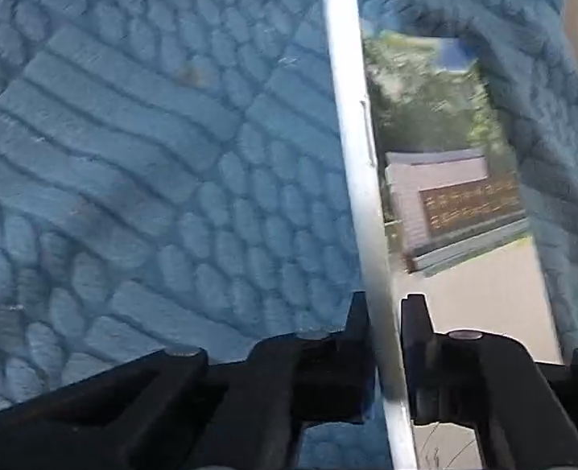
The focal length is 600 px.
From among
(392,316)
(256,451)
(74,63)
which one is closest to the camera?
(256,451)

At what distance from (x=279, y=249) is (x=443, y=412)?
0.10 metres

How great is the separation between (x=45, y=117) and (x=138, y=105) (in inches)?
1.12

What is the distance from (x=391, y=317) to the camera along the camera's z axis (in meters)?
0.11

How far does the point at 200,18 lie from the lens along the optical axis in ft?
0.61

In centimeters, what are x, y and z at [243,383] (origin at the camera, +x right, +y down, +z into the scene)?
(-0.7, 2.2, 8.9)

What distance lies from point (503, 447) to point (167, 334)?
4.48 inches

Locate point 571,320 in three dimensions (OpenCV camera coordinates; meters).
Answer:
(0.126, 0.042, 0.251)

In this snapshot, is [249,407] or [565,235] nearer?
[249,407]

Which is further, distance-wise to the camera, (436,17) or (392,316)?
(436,17)

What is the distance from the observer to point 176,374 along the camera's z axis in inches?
3.56

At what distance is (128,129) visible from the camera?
0.17 meters

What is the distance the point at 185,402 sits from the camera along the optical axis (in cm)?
8.6

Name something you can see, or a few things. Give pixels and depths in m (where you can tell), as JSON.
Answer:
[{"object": "notebook", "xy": [354, 107]}, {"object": "blue blanket", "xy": [36, 59], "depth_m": 0.158}]

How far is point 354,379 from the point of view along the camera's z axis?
101mm

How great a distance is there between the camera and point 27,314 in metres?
0.15

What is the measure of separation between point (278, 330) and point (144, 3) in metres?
0.11

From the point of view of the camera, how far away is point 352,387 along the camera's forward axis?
10.0cm
